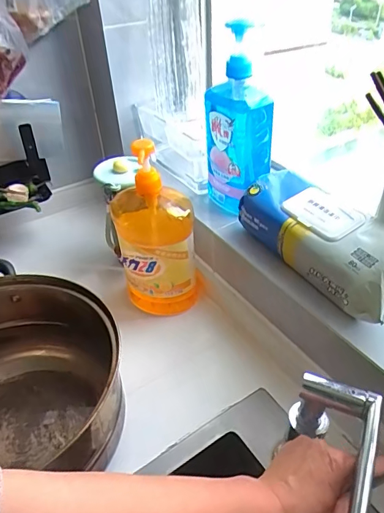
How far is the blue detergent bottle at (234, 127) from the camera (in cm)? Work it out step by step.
Endpoints: (239, 17), (238, 213)
True size ~ 28.5 cm
Size in the image = sqrt((239 - 238)**2 + (213 - 17)**2) = 196 px
Focal length ~ 430 px
Depth = focal length * true size / size in the image = 430 * 28.5 / 196 = 62.5 cm
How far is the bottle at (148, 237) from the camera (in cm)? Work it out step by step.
Endpoints: (134, 140), (174, 315)
True size ~ 26.2 cm
Size in the image = sqrt((174 - 134)**2 + (315 - 140)**2) = 180 px
Depth = focal length * true size / size in the image = 430 * 26.2 / 180 = 62.6 cm
